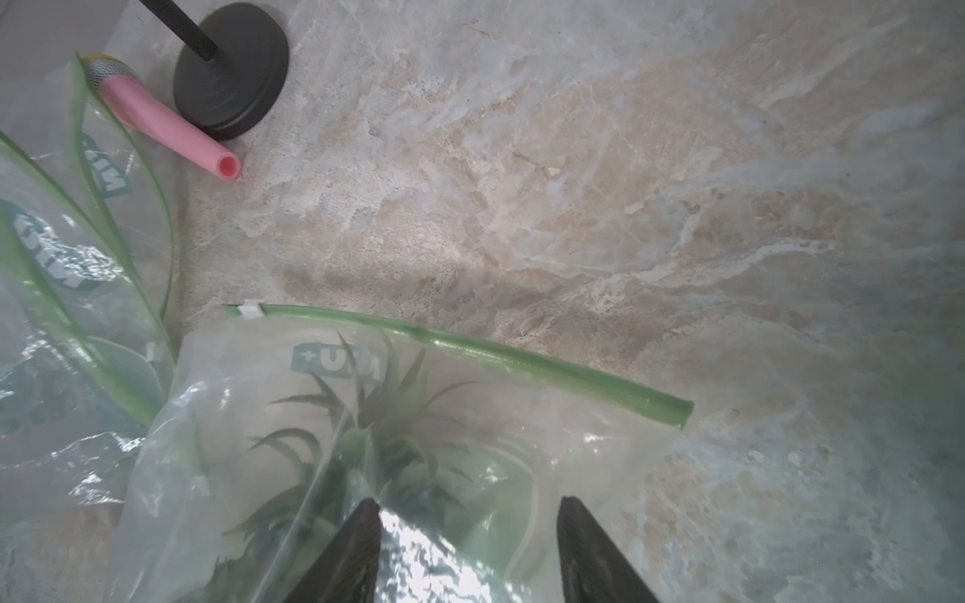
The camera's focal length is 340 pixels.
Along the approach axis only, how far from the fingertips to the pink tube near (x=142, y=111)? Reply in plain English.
The pink tube near (x=142, y=111) lies ahead of the gripper tips, along the gripper axis, by 27.1 centimetres.

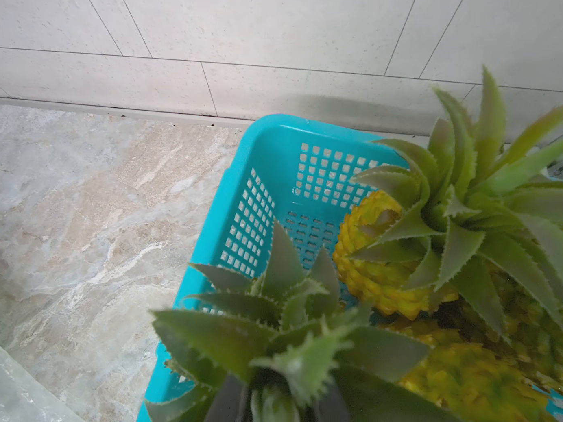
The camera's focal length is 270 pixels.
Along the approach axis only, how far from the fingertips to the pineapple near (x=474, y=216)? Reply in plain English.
The pineapple near (x=474, y=216) lies ahead of the gripper tips, along the gripper axis, by 4.5 centimetres.

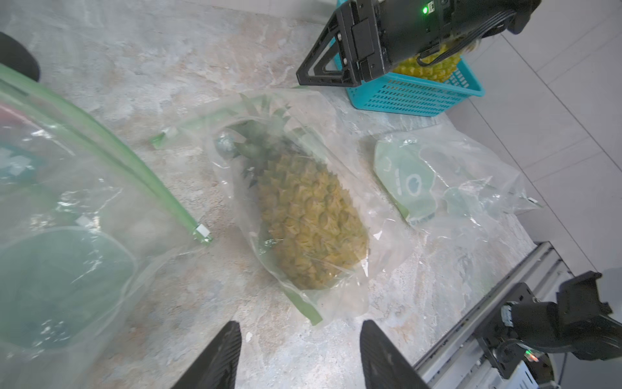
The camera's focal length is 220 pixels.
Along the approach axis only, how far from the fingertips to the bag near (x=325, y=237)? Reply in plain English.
The bag near (x=325, y=237) lies ahead of the gripper tips, along the gripper axis, by 11.0 centimetres.

